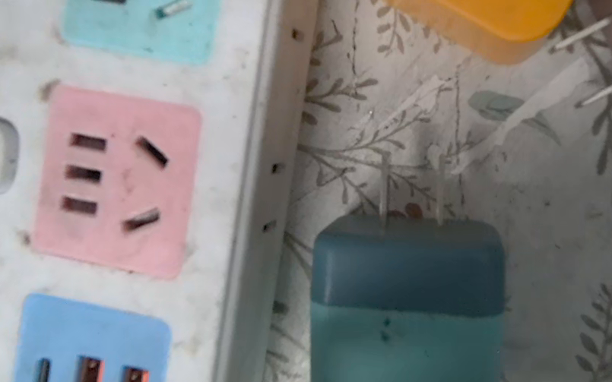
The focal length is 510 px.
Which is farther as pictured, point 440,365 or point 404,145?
point 404,145

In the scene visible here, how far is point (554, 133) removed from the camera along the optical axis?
0.118 m

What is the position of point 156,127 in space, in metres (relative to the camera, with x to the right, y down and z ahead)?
(-0.030, -0.013, 0.115)

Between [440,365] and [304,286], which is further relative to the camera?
[304,286]

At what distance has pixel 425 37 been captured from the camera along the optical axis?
126 millimetres

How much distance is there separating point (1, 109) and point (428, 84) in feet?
0.313

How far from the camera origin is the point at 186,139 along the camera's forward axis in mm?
114

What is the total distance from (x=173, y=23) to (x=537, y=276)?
0.331 ft

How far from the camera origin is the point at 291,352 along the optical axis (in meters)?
0.144

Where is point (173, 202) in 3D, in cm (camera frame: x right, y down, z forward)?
(-2.6, 0.2, 11.6)

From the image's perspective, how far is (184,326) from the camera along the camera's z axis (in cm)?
11.7

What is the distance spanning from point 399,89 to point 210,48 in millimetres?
47

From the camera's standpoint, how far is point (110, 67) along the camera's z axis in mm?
117

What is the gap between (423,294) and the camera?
10.6cm

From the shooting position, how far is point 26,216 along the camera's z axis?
0.412ft

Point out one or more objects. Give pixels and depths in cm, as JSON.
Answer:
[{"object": "darker teal cube plug", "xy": [406, 345], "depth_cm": 10.8}]

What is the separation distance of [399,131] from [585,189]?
0.049 metres
